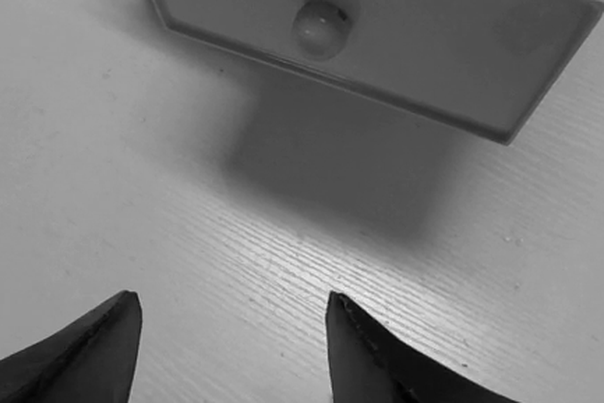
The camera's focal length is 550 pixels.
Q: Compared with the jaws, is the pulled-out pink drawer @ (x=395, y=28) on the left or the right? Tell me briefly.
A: Easy: right.
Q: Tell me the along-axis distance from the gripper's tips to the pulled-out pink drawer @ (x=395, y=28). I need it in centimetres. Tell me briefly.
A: Roughly 8.1 cm.
